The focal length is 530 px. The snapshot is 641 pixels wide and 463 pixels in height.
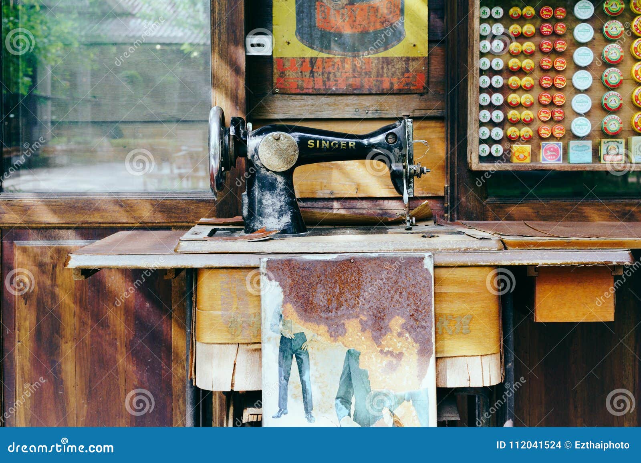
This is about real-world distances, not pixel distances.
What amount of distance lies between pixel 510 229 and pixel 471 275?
0.30m

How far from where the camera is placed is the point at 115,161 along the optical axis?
2.28 metres

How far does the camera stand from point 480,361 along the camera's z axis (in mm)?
1593

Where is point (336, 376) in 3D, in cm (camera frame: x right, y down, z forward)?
(5, 42, 152)

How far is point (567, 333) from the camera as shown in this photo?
90.9 inches

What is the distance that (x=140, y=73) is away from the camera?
227cm

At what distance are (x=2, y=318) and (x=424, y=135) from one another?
1.97 meters

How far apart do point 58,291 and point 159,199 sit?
589mm

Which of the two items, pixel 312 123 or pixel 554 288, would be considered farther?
pixel 312 123

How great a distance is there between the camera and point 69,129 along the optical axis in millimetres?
2275

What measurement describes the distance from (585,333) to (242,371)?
1568 mm

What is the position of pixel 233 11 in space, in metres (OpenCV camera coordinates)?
(-0.36, -0.91, 2.18)

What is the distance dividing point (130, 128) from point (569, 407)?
89.6 inches

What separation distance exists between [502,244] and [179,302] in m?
1.37

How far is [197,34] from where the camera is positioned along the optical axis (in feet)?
7.43

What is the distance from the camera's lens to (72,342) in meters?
2.27

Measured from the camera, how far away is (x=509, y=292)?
1.69 metres

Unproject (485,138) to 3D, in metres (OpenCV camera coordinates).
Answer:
(0.67, -0.38, 2.14)

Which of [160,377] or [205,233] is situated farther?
[160,377]

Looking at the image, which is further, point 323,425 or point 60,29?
point 60,29

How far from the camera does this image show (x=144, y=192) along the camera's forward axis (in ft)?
7.46
